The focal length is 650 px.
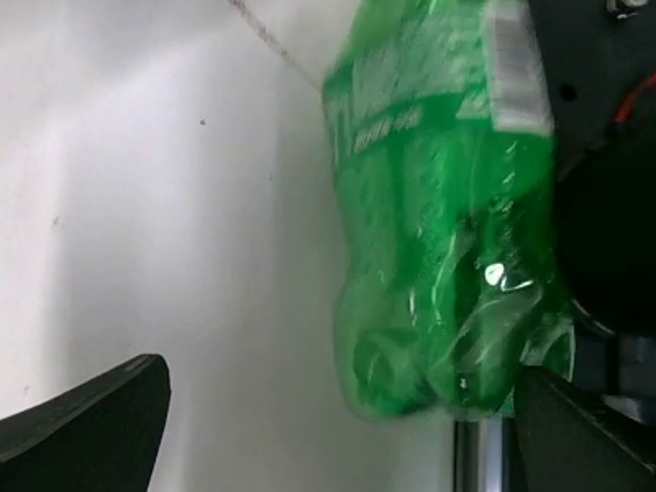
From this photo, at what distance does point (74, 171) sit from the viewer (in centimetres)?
19.1

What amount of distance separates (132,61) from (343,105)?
74 mm

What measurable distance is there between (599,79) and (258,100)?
4.50 inches

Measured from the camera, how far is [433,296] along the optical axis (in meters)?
0.136

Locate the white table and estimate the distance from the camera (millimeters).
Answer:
(86, 153), 193 millimeters

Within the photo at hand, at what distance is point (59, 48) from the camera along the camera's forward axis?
0.200m

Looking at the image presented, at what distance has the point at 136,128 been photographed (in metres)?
0.198

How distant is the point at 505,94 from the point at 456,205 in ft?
0.090

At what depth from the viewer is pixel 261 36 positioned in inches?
8.36

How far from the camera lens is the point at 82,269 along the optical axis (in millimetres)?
185

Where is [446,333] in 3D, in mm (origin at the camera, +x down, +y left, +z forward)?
(19, -25, 134)

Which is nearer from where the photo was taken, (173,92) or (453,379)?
(453,379)

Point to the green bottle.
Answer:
(443, 218)

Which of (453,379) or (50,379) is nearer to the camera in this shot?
(453,379)

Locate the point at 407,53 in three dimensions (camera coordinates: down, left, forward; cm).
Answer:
(-4.4, -1.8, 15.1)

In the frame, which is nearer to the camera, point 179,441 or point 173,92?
point 179,441

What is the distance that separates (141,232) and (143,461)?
75 mm

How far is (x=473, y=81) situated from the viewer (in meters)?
0.143

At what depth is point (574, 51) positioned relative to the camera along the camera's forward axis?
0.719ft
